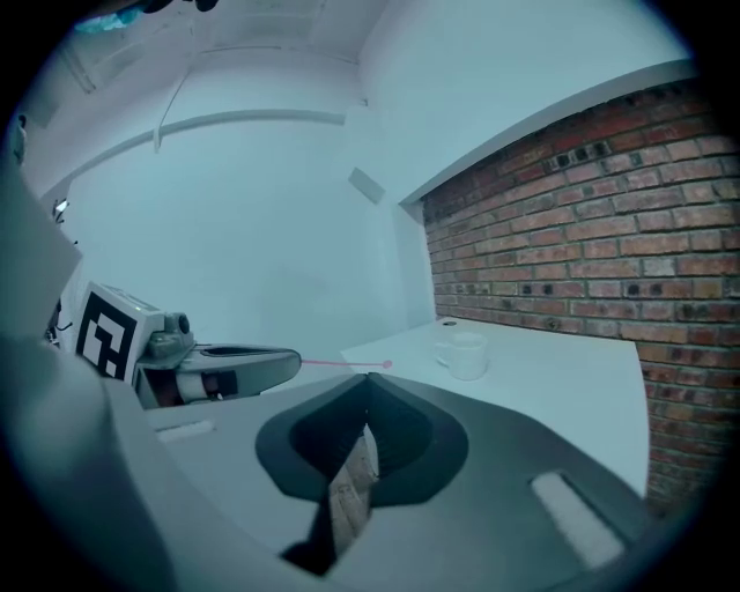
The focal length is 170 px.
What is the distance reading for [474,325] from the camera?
697mm

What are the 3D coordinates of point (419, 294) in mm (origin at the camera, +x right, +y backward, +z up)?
(268, -947, -2)

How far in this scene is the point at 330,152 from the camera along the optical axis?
0.878m

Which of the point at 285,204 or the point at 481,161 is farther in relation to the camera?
the point at 285,204

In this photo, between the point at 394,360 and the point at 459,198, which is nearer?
the point at 394,360

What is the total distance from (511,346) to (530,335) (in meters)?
0.111

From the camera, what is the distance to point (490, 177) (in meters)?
0.542

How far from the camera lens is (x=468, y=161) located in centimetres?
52.4

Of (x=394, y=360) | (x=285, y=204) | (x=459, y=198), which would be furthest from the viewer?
(x=285, y=204)

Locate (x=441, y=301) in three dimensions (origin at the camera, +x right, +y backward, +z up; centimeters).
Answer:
(39.0, -92.8, -4.1)

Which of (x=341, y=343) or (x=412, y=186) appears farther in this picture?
(x=341, y=343)

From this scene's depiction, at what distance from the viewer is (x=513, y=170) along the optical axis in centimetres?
45.2

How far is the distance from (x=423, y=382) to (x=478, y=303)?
0.514 meters

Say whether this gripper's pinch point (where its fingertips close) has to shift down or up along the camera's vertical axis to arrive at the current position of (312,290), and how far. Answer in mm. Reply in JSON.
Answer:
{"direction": "up", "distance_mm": 69}

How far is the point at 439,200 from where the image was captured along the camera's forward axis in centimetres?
80.8

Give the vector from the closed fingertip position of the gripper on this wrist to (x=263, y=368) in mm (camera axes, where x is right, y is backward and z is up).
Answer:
(-83, -19, -9)

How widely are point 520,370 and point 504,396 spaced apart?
0.111 metres

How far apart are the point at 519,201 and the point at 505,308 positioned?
0.409 meters

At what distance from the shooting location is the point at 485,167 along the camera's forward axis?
1.798 ft

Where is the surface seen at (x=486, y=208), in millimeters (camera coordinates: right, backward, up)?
(475, -602, 351)

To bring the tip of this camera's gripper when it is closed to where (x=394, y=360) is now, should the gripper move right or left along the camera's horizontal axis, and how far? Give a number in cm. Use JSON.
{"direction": "right", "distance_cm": 8.3}

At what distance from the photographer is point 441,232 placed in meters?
0.852

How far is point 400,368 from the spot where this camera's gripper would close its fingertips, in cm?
41.4

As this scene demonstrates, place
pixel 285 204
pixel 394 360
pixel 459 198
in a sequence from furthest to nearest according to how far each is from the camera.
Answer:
pixel 285 204, pixel 459 198, pixel 394 360

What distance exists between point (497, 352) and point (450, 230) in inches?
23.71

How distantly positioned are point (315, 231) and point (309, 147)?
0.558 metres

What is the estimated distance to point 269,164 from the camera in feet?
2.499
